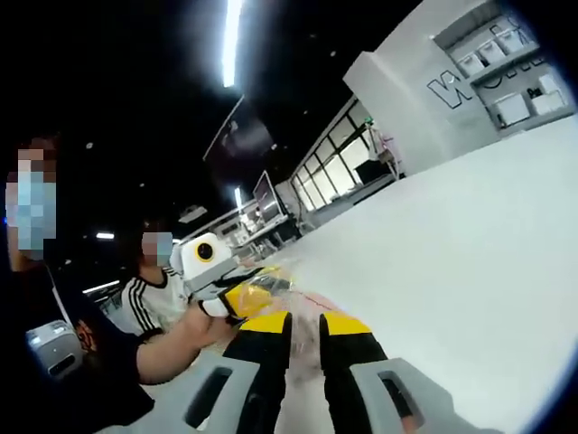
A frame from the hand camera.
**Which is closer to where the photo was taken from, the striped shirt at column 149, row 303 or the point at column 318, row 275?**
The point at column 318, row 275

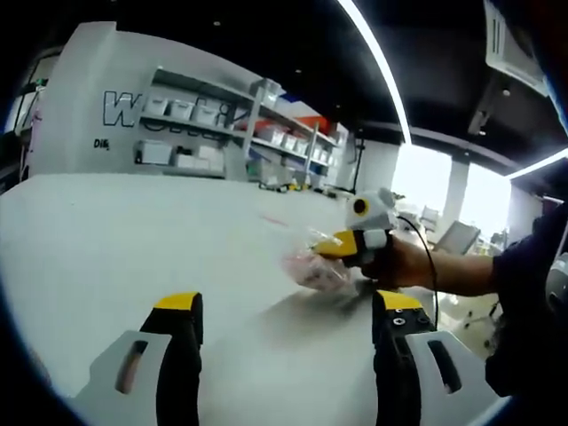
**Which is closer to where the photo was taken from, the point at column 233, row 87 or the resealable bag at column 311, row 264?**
The resealable bag at column 311, row 264

